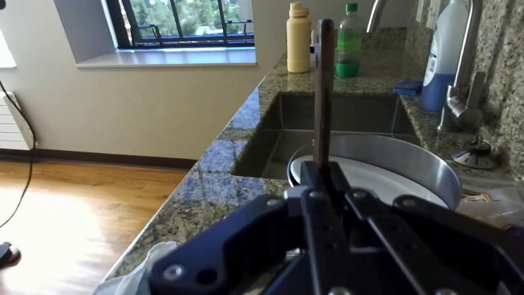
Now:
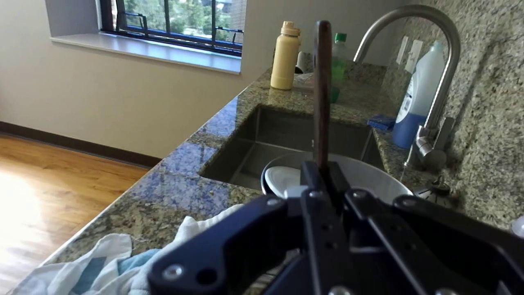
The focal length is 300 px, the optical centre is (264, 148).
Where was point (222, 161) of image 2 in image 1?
[251, 156]
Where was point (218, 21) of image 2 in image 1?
[227, 13]
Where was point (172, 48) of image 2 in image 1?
[187, 51]
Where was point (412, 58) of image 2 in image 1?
[433, 13]
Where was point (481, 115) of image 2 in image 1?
[515, 63]
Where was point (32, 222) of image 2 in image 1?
[94, 236]
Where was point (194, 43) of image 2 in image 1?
[207, 42]
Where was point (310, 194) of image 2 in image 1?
on the gripper
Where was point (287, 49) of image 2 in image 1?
[298, 31]
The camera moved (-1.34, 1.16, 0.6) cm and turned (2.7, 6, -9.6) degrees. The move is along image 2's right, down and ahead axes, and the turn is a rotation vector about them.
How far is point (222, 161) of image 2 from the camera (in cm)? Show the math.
In image 1: (251, 156)
Lens distortion: small
Corrected for the turn = (251, 156) rotated by (-2.7, -6, 9.6) degrees = (217, 165)
Disparity in x = 217 − 222 = -5 px, too small to triangulate
Depth ≈ 74.8 cm
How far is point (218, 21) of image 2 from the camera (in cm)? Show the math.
In image 1: (227, 13)
Lens distortion: small
Corrected for the turn = (227, 13) rotated by (-2.7, -6, 9.6) degrees = (218, 21)
Disparity in x = 218 − 218 = 0 px, too small to triangulate
Depth ≈ 246.5 cm
